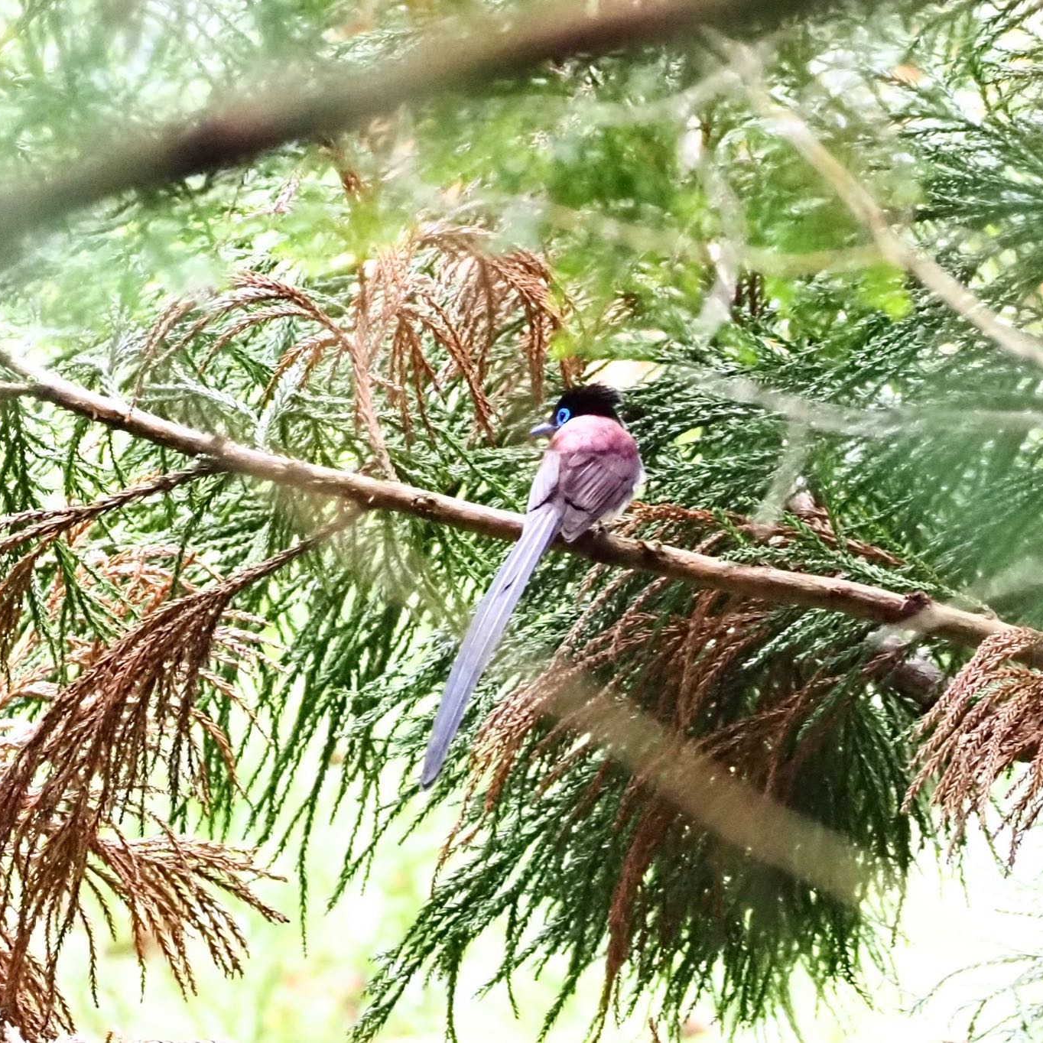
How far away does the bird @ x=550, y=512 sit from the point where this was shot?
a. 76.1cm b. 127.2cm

b

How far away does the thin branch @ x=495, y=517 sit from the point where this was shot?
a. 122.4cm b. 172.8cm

a

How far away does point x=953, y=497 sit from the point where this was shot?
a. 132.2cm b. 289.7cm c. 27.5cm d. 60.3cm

a

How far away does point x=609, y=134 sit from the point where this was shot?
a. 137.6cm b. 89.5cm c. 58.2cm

b

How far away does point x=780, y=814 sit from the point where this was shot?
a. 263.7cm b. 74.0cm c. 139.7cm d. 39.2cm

c

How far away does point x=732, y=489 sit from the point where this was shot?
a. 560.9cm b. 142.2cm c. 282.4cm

b

